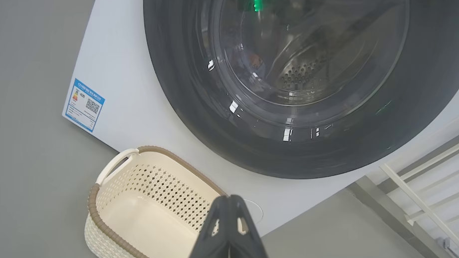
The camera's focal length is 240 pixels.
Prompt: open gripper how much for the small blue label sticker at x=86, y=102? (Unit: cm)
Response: 7.3

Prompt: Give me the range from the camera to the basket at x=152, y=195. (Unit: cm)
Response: 56.0

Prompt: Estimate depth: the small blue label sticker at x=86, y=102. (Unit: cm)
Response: 49.9

